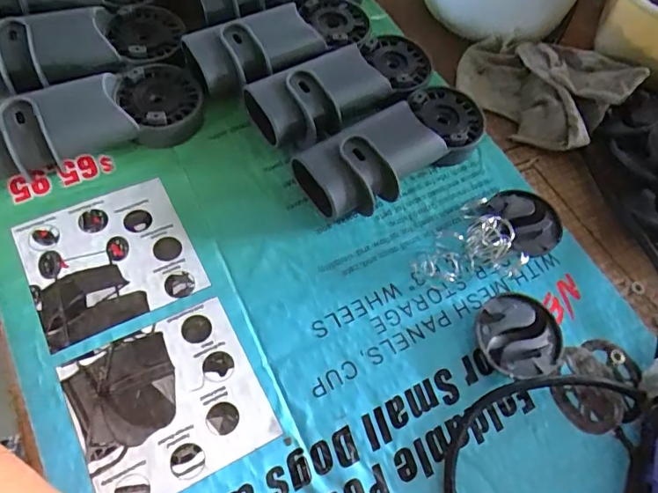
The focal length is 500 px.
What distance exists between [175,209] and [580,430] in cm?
31.2

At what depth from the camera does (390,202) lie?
14.84 inches

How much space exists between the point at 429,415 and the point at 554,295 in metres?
0.131

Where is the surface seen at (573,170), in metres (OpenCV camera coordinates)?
(0.204, -0.063, 0.414)

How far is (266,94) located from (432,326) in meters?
0.211

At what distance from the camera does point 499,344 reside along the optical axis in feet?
1.065

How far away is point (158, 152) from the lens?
0.387 m

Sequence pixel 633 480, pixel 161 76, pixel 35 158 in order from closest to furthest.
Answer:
pixel 633 480 < pixel 35 158 < pixel 161 76

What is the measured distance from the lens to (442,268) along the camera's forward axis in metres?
0.354

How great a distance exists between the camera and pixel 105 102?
357 mm

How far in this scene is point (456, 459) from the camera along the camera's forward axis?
29.9cm

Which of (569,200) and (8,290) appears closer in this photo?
(8,290)

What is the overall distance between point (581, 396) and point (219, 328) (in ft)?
0.792

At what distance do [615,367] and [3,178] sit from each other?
1.459 ft

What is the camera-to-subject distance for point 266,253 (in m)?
0.355

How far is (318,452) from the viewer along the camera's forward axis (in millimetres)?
299

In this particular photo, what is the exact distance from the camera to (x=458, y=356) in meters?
0.330

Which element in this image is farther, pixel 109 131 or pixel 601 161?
pixel 601 161

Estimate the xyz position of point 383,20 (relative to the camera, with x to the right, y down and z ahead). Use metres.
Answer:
(0.050, -0.205, 0.451)

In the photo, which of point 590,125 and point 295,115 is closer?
point 295,115

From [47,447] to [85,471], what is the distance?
0.027m

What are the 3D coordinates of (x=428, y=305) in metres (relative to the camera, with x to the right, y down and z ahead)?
(0.069, 0.041, 0.345)

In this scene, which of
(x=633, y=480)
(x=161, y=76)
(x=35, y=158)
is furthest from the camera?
(x=161, y=76)
